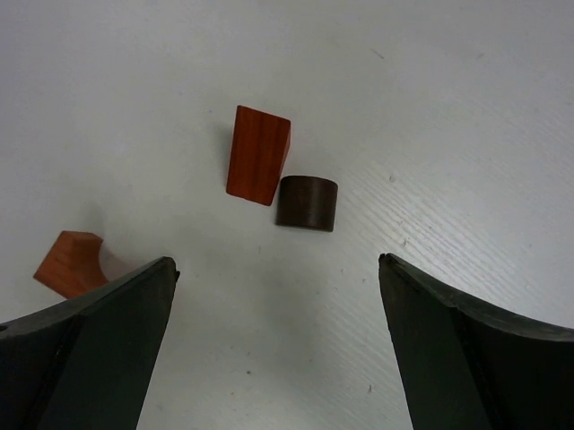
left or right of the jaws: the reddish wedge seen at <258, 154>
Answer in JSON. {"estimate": "left"}
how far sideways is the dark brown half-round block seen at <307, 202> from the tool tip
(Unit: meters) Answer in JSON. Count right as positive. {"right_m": 0.016}
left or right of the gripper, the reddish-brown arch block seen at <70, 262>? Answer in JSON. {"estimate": "left"}
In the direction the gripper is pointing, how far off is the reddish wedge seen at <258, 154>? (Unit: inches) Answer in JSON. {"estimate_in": 2.8}
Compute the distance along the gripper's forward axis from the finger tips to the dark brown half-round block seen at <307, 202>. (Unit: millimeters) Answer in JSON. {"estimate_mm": 54}
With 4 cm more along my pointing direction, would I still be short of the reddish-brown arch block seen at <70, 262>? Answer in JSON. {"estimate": false}
